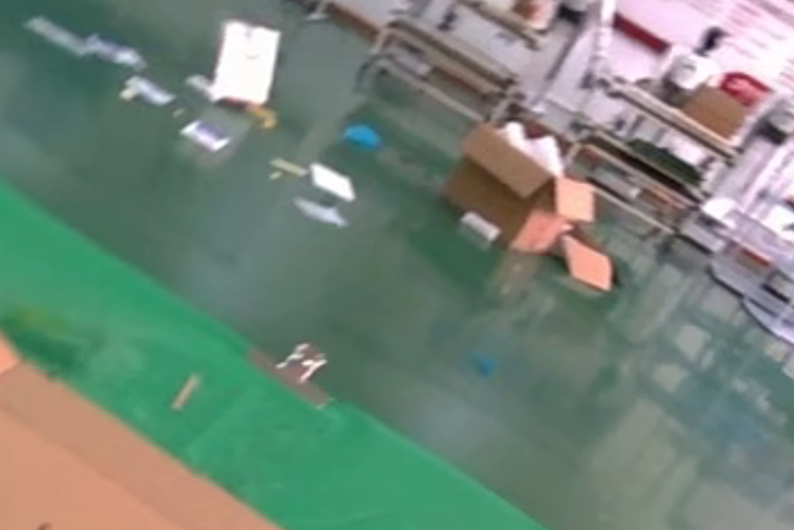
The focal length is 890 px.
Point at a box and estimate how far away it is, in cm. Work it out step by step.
Pixel: (498, 184)
Endpoints: (460, 164), (569, 228)
Span in pixels = √((569 − 460)² + (228 − 164)²) = 126 px
Physical span ≈ 62.5 cm
Depth = focal length × physical span / span in pixels = 890 × 62.5 / 126 = 441.5 cm
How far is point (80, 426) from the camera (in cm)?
53.0
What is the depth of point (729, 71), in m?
6.757
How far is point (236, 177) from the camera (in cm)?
362.8
